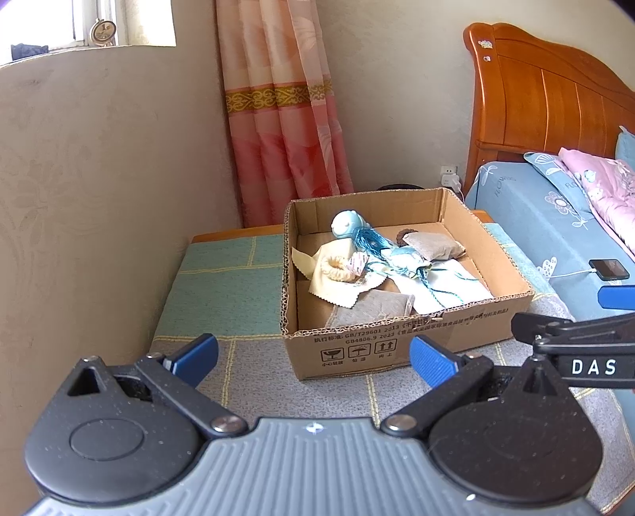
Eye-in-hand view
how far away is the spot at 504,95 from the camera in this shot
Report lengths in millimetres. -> around 846 mm
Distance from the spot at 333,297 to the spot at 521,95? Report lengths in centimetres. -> around 122.0 cm
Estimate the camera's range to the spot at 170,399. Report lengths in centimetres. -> around 6.7 cm
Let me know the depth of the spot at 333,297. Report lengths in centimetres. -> around 32.4 cm
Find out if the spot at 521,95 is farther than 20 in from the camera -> yes
